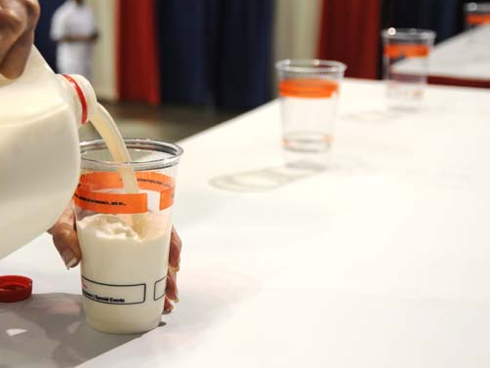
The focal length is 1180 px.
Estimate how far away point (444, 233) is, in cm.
132.6
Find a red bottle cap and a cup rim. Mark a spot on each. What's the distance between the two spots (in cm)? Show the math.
Red bottle cap: at (9, 288), depth ≈ 109.8 cm
Cup rim: at (132, 144), depth ≈ 107.9 cm
Difference in the image plane ≈ 17.6 cm
Depth difference = 109.8 - 107.9 = 1.9 cm
Straight-line distance = √(difference in the image plane² + depth difference²) = √(17.6² + 1.9²) = 17.7 cm
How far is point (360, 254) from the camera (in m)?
1.243
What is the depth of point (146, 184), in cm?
101.2
